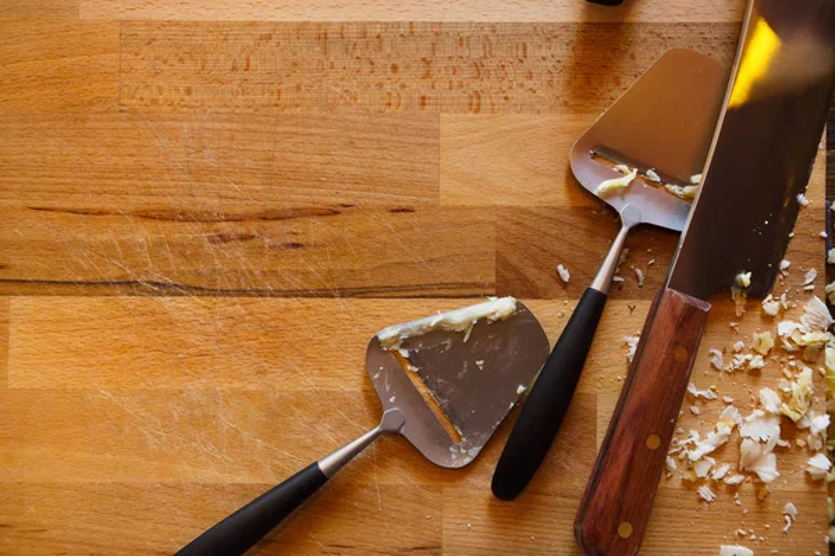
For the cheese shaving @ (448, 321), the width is 1cm.
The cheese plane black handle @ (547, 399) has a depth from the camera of 59cm.
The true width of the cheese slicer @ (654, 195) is 6cm.
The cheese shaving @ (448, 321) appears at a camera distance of 61cm.
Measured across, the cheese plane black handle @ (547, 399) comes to 2cm.
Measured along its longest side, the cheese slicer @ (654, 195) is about 23cm.
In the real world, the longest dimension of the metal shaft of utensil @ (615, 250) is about 4cm.
